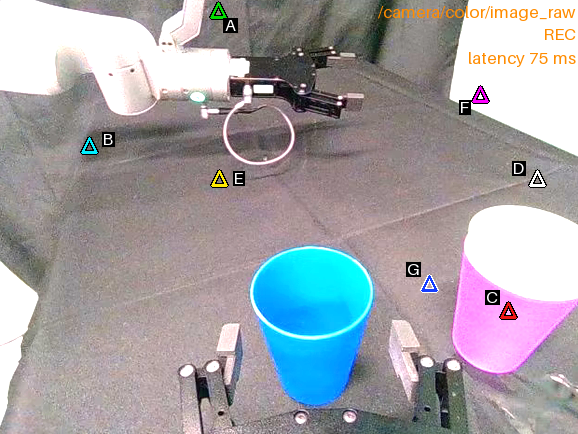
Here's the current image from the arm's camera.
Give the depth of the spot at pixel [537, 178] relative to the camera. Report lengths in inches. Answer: 16.2 inches
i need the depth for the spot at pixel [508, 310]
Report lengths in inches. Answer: 7.4 inches
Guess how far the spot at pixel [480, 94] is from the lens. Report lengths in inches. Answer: 35.1 inches
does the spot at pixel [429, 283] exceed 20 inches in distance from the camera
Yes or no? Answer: no
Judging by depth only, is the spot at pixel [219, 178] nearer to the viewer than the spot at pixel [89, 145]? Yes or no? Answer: yes
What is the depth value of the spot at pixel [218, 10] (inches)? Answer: 28.8 inches
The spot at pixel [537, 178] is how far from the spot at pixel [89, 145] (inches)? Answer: 23.7 inches
